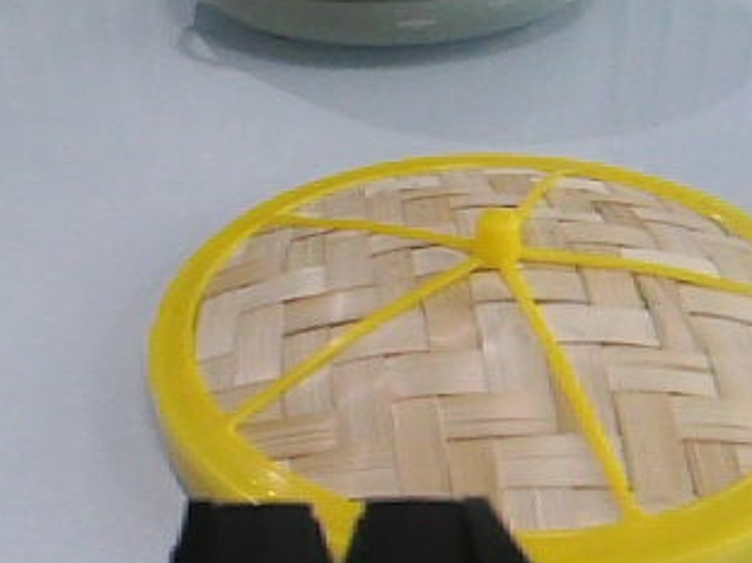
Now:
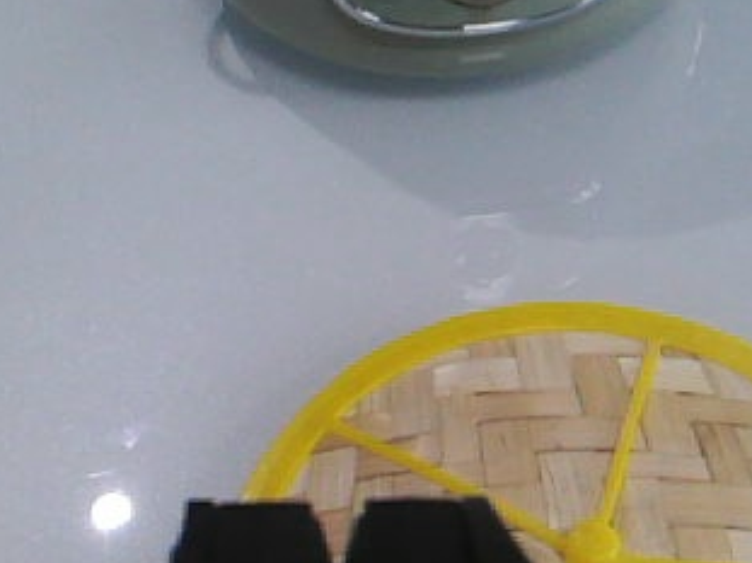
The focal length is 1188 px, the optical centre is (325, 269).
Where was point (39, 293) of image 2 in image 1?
[12, 176]
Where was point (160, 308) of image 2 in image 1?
[122, 184]
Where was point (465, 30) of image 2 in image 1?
out of view
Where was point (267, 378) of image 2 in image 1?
[215, 223]
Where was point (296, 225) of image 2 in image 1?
[248, 137]
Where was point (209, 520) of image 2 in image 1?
on the gripper
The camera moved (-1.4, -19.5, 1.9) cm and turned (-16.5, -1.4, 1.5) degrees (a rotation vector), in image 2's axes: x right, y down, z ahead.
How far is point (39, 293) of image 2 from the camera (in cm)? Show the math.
Same point in image 1: (12, 176)
Lens distortion: small
With the camera's turn undone = (12, 176) rotated by (16.5, 1.4, -1.5) degrees = (16, -176)
Disparity in y = -176 - 293 = -469 px
Pixels from centre = -176 - 269 = -445 px
Depth = (focal length * move down - pixels from centre * move ahead) / disparity = (1188 * (-19.5) - (-445) * 1.9) / (-469) = (-23166 - (-845.5)) / (-469) = -22320.5 / (-469) = 47.6 cm
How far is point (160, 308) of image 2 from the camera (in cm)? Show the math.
Same point in image 1: (122, 184)
Lens distortion: small
With the camera's turn undone = (122, 184) rotated by (16.5, 1.4, -1.5) degrees = (133, -171)
Disparity in y = -171 - 308 = -479 px
Pixels from centre = -171 - 269 = -440 px
Depth = (focal length * move down - pixels from centre * move ahead) / disparity = (1188 * (-19.5) - (-440) * 1.9) / (-479) = (-23166 - (-836)) / (-479) = -22330 / (-479) = 46.6 cm
